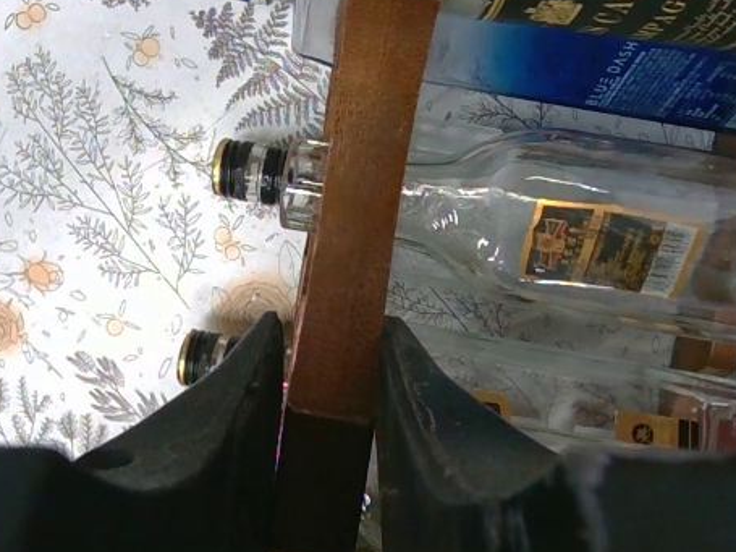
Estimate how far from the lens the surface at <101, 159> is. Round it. Roughly 36 cm from the viewpoint.
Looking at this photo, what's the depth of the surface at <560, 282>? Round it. The surface at <560, 282> sits about 24 cm away.
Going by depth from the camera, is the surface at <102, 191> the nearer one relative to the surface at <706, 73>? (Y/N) N.
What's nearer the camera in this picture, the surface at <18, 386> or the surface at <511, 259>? The surface at <511, 259> is in front.
